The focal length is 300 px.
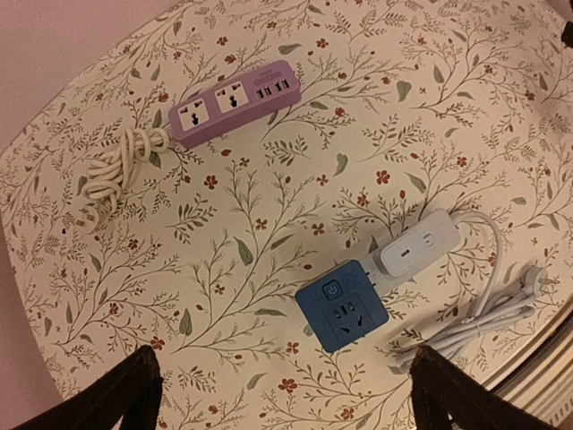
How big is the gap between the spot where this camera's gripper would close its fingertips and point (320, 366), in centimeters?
24.3

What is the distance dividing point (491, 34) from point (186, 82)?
18.48 inches

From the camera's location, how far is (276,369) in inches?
12.09

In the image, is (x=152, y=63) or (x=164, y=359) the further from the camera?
(x=152, y=63)

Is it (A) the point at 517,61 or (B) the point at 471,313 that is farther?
(A) the point at 517,61

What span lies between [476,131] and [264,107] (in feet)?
0.874

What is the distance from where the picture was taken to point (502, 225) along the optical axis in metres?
0.302

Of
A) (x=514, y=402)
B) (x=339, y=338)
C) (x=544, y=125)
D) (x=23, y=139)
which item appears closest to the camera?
(x=339, y=338)

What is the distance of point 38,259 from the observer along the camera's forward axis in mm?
368

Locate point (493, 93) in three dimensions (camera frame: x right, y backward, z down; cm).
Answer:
(28.7, -32.9, -16.1)

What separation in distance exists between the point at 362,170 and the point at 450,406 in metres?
0.289

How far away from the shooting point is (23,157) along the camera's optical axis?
40.7 cm

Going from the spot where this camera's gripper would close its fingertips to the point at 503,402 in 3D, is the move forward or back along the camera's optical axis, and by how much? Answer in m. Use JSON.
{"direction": "back", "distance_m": 0.039}

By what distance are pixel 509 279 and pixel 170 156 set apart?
1.463ft

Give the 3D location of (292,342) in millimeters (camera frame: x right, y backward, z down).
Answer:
(9, -311, 143)

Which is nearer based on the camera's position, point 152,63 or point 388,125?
point 388,125

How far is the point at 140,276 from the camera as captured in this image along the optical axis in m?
0.343

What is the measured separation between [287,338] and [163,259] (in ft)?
0.561

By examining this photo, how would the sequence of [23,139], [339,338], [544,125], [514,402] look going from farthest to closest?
[23,139] → [544,125] → [514,402] → [339,338]

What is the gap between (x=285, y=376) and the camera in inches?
11.98

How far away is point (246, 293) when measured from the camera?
0.325m

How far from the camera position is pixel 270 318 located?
0.317m

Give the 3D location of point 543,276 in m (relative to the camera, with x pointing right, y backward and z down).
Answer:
(0.308, -0.266, 0.077)

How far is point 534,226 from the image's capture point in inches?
11.64

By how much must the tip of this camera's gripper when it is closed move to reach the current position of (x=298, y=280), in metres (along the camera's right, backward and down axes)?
(0.015, -0.229, 0.022)

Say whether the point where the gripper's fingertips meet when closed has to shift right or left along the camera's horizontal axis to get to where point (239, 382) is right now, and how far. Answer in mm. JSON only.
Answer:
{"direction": "left", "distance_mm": 51}

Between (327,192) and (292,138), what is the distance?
7.6cm
